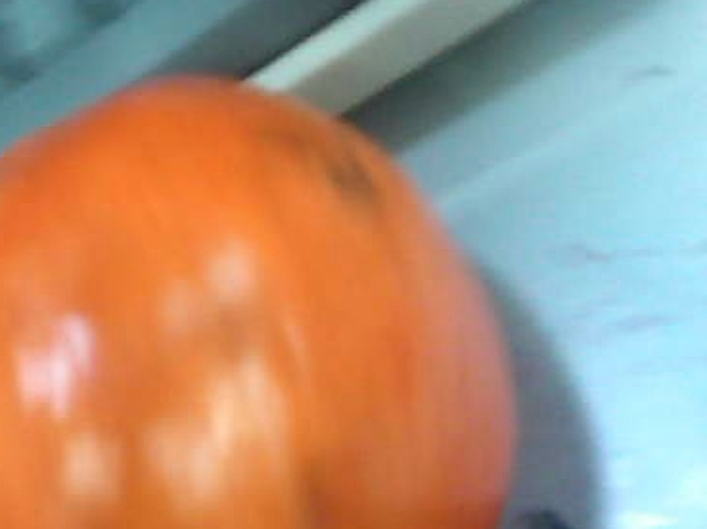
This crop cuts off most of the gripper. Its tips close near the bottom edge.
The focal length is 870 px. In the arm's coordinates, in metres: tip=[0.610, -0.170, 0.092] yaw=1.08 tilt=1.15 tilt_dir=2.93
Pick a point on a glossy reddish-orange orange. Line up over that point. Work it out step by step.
Glossy reddish-orange orange: pixel (182, 363)
Where the gripper would land: (180, 523)
Offset right in the picture ≈ 0.015 m
Offset up in the picture ≈ 0.008 m
Picture right, in the arm's axes = (cos(yaw), sin(yaw)) = (cos(1.08), sin(1.08)) = (0.471, 0.882)
Picture up, in the arm's axes = (-sin(yaw), cos(yaw)) = (-0.882, 0.471)
Move = offset right * picture right + offset up * picture up = 0.015 * (0.471, 0.882) + 0.008 * (-0.882, 0.471) = (0.000, 0.017) m
New position = tip + move = (0.610, -0.170) + (0.000, 0.017) = (0.610, -0.153) m
Length of the move = sqrt(0.000^2 + 0.017^2) = 0.017 m
Already lined up (within 0.02 m)? 0.017 < 0.02, so yes
